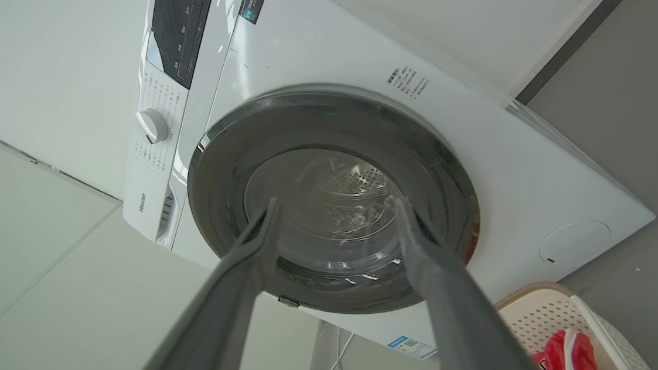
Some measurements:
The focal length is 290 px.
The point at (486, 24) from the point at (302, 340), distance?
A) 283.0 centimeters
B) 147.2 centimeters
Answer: B
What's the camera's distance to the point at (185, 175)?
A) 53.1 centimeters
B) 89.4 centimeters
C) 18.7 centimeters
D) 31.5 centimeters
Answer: A
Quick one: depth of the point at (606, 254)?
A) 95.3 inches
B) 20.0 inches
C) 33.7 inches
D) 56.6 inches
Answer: B
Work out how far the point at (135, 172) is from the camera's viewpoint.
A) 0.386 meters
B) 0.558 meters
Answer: B
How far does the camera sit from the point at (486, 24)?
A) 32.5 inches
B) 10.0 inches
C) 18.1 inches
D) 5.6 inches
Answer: A
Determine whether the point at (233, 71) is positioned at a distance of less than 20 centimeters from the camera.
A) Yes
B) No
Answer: B
